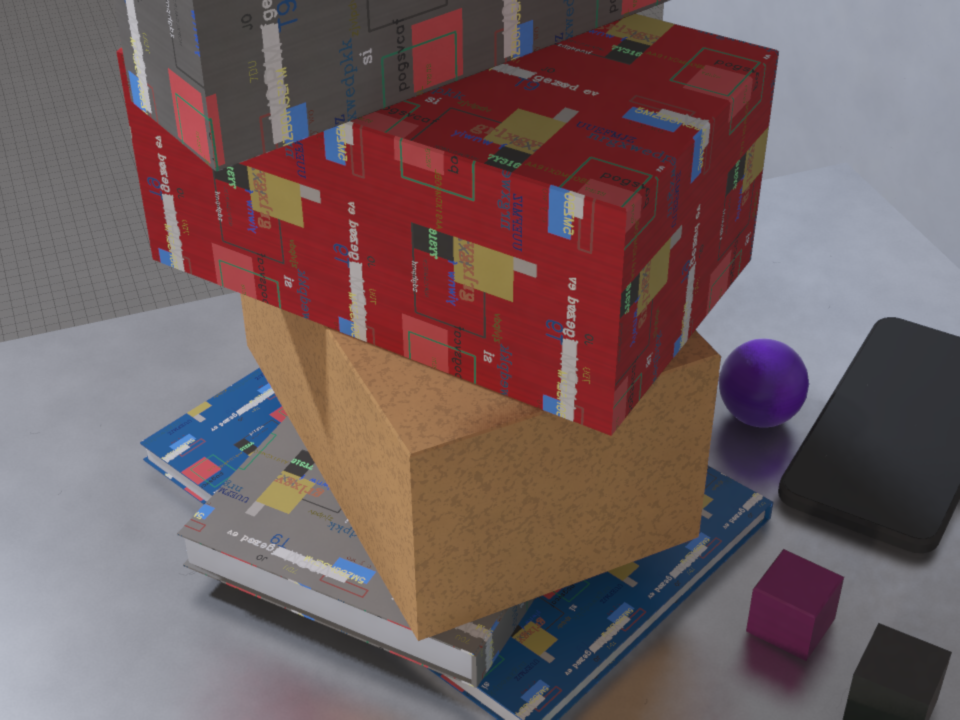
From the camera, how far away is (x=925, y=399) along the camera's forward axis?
67.5cm

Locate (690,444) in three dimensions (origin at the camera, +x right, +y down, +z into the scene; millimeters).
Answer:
(77, 31, 543)

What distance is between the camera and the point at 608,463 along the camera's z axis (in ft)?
1.73

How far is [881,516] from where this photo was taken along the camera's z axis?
618mm

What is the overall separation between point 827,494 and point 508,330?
20.9 cm

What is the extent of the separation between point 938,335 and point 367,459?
31.9 centimetres

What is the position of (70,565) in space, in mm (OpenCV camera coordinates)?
(-168, 84, 610)

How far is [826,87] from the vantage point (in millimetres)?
1166

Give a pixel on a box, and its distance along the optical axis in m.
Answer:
[501,214], 0.458 m

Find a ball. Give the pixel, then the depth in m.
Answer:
(763, 382), 0.647 m

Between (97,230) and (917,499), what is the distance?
176.3cm

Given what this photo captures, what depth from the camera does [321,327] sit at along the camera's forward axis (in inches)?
21.22

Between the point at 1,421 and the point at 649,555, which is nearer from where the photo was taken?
the point at 649,555

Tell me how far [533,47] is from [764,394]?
0.21 m

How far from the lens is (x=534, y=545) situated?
1.760ft

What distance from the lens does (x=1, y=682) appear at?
563 mm

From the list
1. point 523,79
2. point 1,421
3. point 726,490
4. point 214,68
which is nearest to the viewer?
point 214,68

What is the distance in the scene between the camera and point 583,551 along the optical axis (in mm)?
551

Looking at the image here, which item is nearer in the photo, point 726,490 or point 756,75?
point 756,75
